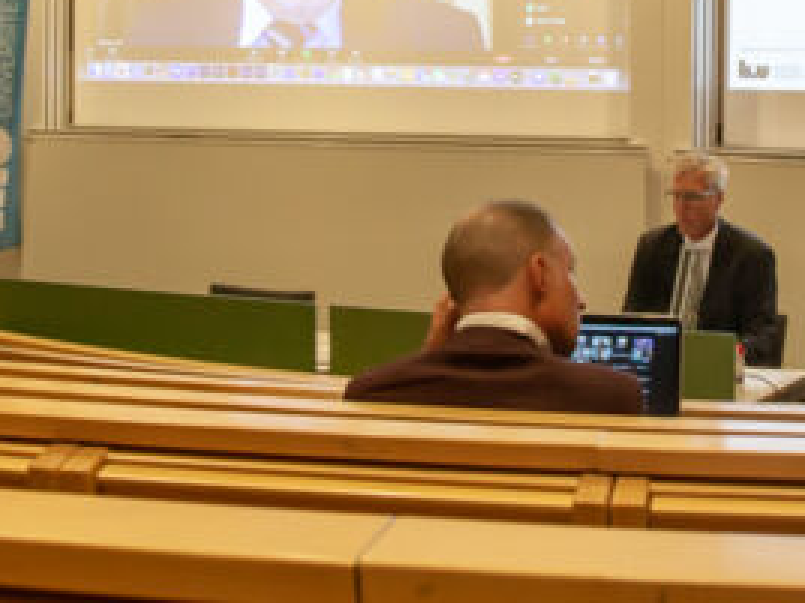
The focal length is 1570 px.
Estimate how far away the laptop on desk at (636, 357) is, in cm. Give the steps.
Endpoints: (571, 356), (682, 355)
Physical size ~ 21.7 cm
Apparent size = sqrt((682 - 571)**2 + (356 - 355)**2) = 111 px
Depth = focal length * physical size / apparent size = 1570 * 21.7 / 111 = 306.9 cm
